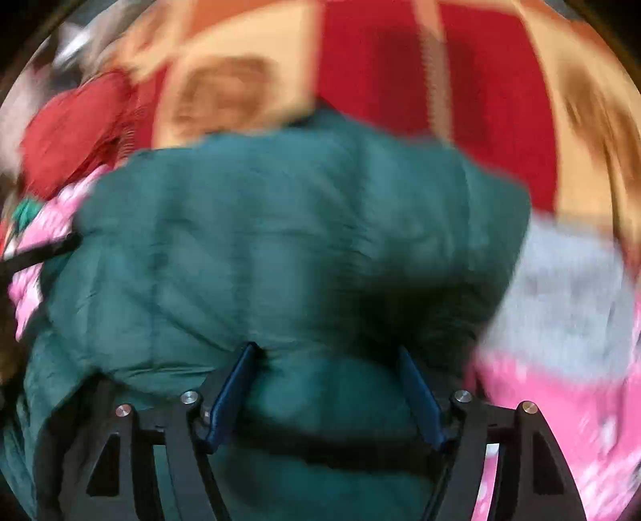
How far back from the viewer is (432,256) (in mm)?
113

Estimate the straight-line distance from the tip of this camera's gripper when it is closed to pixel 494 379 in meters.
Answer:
0.121

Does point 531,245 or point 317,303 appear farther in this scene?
point 531,245

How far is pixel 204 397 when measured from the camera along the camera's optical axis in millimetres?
71

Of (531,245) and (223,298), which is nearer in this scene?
(223,298)

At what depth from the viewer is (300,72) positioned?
0.653 feet

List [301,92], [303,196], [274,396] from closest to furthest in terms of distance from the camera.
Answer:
[274,396], [303,196], [301,92]

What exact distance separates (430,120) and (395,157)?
119mm

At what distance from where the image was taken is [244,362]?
0.094 metres

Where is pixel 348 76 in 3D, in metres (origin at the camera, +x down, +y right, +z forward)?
(-0.214, 0.027, 0.189)

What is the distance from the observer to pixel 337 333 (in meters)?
0.112

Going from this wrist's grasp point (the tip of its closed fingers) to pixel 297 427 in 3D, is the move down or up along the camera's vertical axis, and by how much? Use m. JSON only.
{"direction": "down", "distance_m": 0.024}

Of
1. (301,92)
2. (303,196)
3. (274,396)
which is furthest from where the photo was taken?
(301,92)

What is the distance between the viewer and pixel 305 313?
0.111 metres

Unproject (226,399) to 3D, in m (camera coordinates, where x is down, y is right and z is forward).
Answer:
(0.039, -0.033, 0.074)

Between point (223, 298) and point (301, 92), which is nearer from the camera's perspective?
point (223, 298)

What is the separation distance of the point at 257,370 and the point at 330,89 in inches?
10.32

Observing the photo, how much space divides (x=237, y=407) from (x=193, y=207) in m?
0.108

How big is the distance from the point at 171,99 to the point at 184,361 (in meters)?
0.408

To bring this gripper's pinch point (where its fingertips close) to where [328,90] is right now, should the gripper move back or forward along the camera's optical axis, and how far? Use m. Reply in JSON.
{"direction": "forward", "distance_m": 0.071}

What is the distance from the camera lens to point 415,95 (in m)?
0.177

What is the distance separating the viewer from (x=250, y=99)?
226 millimetres

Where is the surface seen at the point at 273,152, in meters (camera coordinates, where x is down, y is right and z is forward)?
(-0.076, -0.028, 0.126)

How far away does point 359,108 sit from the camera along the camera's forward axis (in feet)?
0.656

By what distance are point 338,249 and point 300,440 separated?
0.287ft

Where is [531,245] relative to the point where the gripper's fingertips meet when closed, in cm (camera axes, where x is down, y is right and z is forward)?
(-6.6, 15.9, 0.9)
